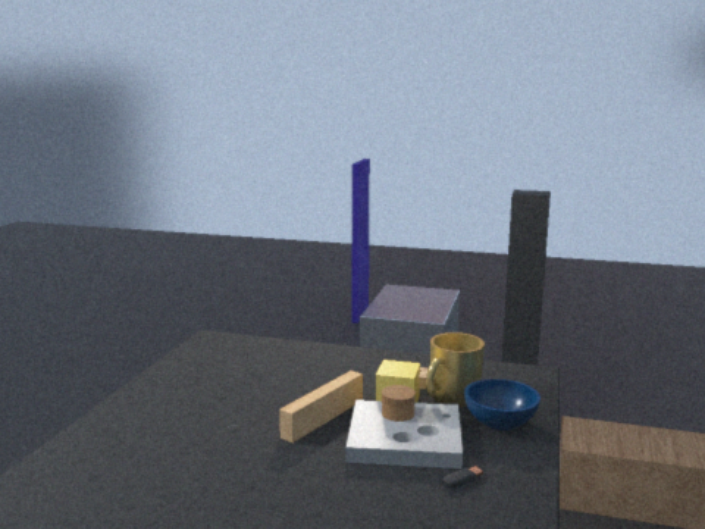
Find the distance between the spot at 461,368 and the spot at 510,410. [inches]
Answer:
3.8 inches.
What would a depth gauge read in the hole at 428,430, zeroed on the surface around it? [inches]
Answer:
0.4 inches.
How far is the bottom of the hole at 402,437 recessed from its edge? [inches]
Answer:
0.4 inches.
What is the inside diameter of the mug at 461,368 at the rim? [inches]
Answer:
2.5 inches.
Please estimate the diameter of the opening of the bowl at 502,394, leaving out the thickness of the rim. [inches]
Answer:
3.3 inches.
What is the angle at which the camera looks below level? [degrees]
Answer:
15 deg.
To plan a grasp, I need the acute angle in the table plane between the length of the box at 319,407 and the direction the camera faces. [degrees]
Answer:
37 deg.
